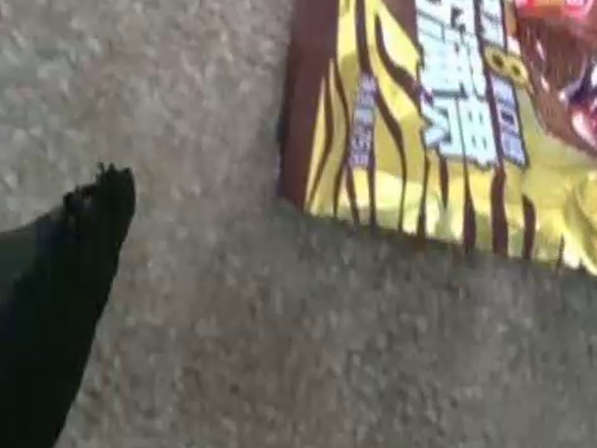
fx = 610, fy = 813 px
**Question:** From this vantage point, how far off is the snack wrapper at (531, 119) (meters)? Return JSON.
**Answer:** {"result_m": 0.144}

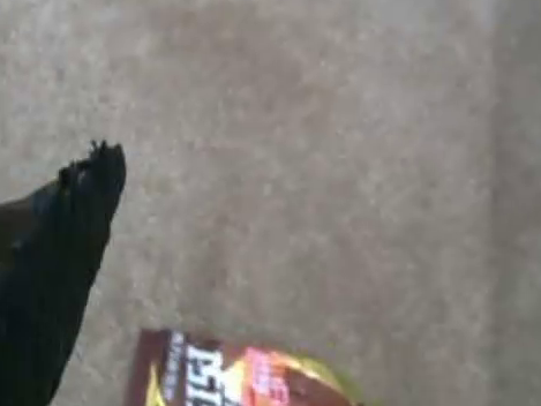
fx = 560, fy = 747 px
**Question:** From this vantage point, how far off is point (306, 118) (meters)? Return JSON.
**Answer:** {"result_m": 0.376}

